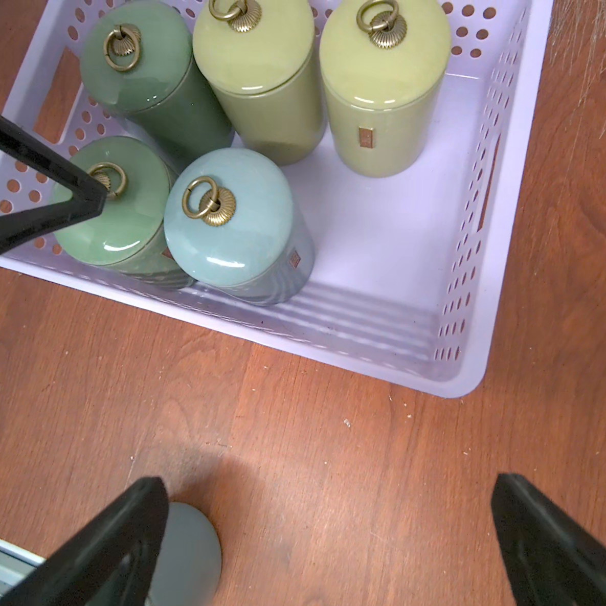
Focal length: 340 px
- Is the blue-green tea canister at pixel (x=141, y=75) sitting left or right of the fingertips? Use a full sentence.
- With the gripper as reference, the blue-green tea canister at pixel (x=141, y=75) sits to the left.
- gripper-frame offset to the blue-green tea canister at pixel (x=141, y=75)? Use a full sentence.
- The TCP reaches the blue-green tea canister at pixel (x=141, y=75) after a tool-frame translation of 125 mm to the left, 111 mm up and 193 mm forward.
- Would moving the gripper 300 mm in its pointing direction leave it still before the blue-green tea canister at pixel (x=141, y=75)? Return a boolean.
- false
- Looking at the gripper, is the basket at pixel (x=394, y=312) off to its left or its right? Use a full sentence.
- Relative to the gripper, the basket is on the right.
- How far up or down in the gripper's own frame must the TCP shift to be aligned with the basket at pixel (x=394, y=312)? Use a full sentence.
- In the gripper frame, the vertical correction needed to align with the basket at pixel (x=394, y=312) is 37 mm down.
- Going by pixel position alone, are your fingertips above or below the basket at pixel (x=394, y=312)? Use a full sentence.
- The fingertips appear below the basket at pixel (x=394, y=312) in the image.
